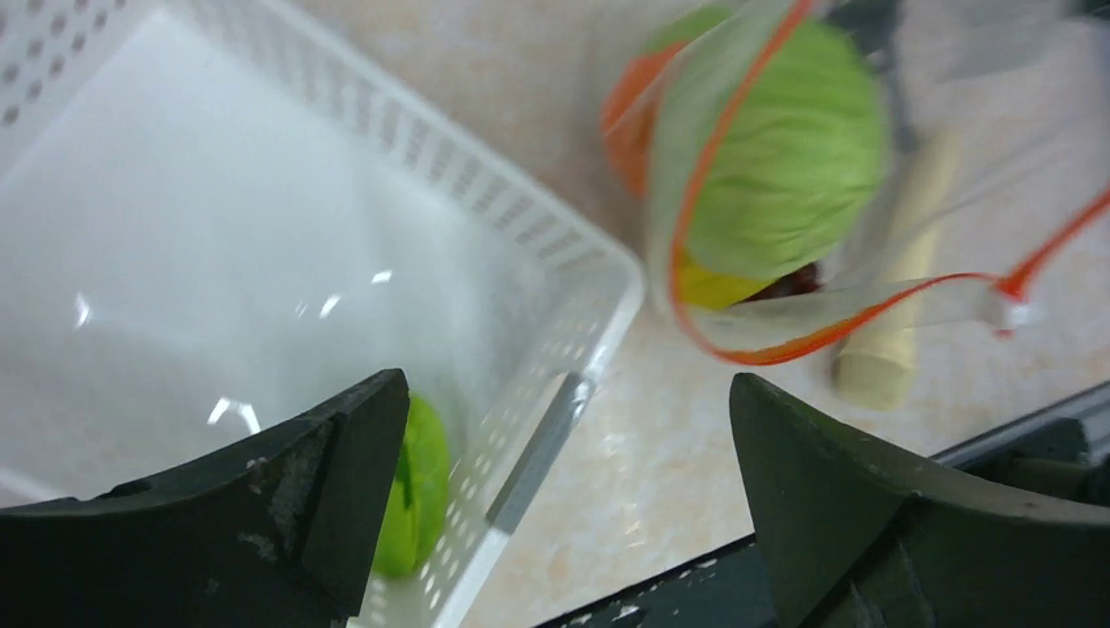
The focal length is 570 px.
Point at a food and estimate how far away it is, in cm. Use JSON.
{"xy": [414, 520], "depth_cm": 27.3}
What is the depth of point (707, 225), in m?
0.207
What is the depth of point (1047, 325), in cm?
50.2
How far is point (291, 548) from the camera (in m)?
0.089
